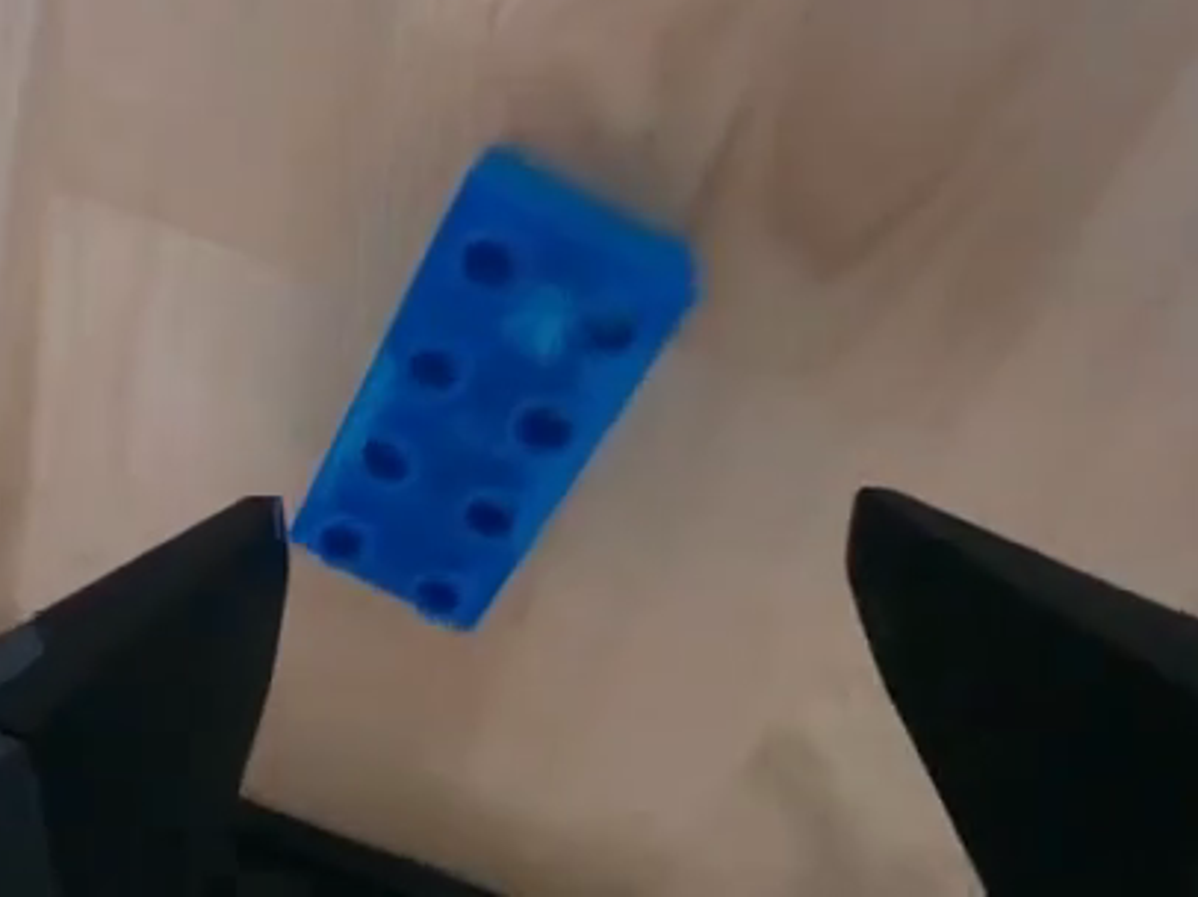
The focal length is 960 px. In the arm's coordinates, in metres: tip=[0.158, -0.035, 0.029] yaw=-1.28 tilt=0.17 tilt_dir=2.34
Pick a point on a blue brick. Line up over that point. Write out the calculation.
Blue brick: at (503, 396)
Where the gripper would land: (580, 448)
Gap right in the picture: about -0.011 m
Gap up in the picture: about 0.006 m
Picture right, in the arm's axes = (cos(yaw), sin(yaw)) = (cos(-1.28), sin(-1.28)) = (0.287, -0.958)
Picture up, in the arm's axes = (-sin(yaw), cos(yaw)) = (0.958, 0.287)
Move = gap right * picture right + gap up * picture up = -0.011 * (0.287, -0.958) + 0.006 * (0.958, 0.287) = (0.003, 0.012) m
New position = tip + move = (0.158, -0.035) + (0.003, 0.012) = (0.161, -0.023) m
Length of the move = sqrt(0.003^2 + 0.012^2) = 0.012 m
Lined up already (within 0.02 m)? 0.012 < 0.02, so yes
